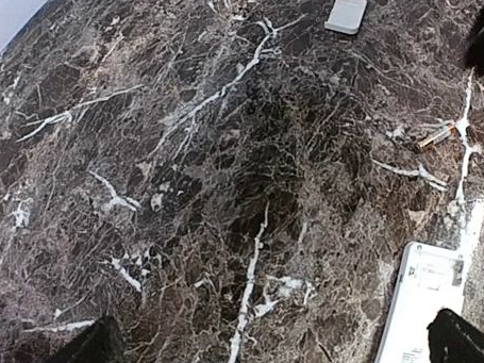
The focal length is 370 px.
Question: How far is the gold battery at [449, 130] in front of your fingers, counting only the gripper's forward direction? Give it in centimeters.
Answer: 22.4 cm.

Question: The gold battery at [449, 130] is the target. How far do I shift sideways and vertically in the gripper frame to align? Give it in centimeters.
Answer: Right: 16.2 cm; down: 2.5 cm.

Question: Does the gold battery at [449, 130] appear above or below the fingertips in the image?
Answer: Above.

